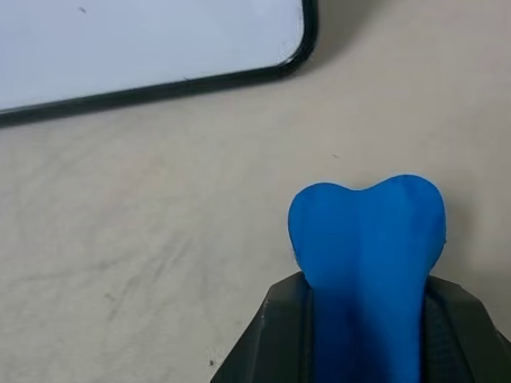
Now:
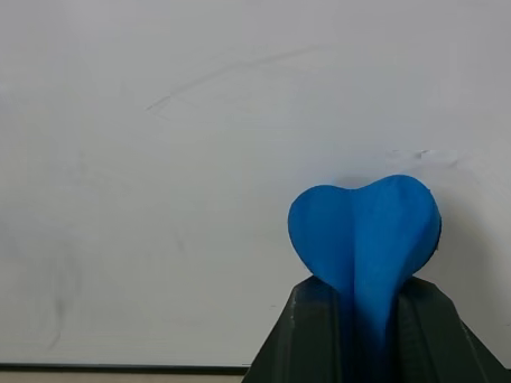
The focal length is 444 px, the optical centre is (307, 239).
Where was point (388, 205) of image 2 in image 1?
moved
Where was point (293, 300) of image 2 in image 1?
on the gripper
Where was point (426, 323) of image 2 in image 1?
on the gripper
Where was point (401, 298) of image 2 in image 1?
on the gripper
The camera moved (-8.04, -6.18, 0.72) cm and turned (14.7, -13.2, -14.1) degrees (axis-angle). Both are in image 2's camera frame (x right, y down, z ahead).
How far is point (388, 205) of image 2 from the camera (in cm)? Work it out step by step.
In image 1: it moved, so can't triangulate
Estimated depth ≈ 9.0 cm
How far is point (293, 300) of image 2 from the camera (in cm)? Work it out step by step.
In image 1: it moves with the camera, so can't triangulate
Estimated depth ≈ 8.0 cm
